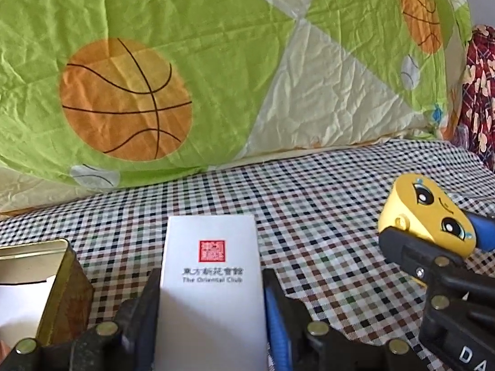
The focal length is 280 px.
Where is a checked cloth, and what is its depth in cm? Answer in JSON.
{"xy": [314, 206], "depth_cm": 29.4}
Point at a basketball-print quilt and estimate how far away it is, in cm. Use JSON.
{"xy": [62, 49], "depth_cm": 24.1}
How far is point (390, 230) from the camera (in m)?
0.120
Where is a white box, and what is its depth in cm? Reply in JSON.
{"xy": [211, 347], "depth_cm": 8.6}
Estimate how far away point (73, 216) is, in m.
0.330
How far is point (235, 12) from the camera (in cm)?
27.3
